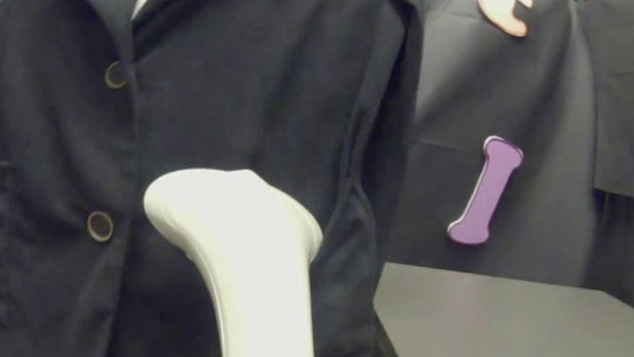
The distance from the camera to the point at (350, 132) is 11.0 in.
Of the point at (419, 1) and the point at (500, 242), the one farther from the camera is the point at (500, 242).
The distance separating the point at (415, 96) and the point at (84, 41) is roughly 11.3 in.
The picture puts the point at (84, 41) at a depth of 9.1 in.
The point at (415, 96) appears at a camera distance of 13.3 in.
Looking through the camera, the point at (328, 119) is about 10.9 in away.
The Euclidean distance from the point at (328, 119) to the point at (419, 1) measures 7.6 in.
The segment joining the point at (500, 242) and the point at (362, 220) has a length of 30.5 in.
